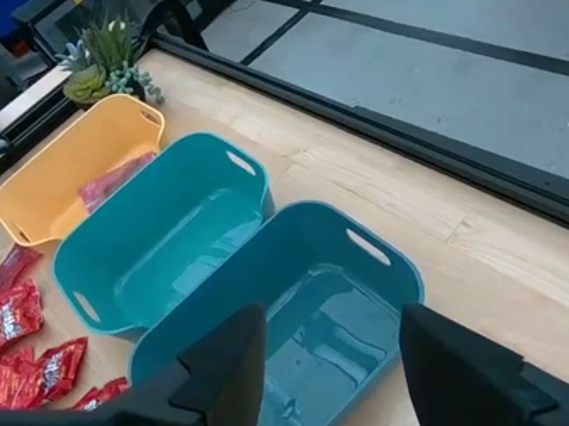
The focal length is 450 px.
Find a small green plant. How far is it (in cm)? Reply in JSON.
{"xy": [87, 88], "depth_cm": 61.9}
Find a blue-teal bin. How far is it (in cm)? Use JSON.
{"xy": [330, 279], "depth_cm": 40.8}
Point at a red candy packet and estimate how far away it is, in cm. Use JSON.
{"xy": [13, 311], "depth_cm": 50.5}
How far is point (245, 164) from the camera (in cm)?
44.6
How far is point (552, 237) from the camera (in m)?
0.37
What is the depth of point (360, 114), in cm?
50.2
